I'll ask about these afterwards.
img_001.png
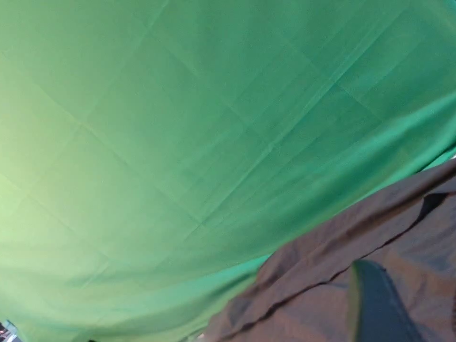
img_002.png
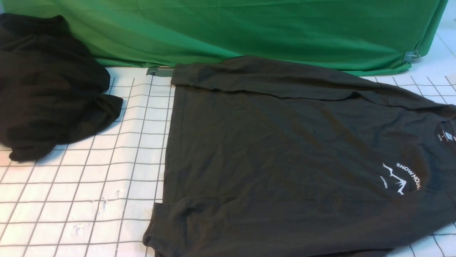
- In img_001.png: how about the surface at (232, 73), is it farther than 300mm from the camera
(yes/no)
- yes
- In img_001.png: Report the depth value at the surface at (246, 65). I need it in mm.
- approximately 621mm
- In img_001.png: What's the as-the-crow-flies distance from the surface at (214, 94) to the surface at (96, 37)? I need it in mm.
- approximately 182mm
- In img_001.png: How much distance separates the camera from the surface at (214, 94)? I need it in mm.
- approximately 646mm
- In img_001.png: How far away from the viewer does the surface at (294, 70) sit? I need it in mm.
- approximately 614mm
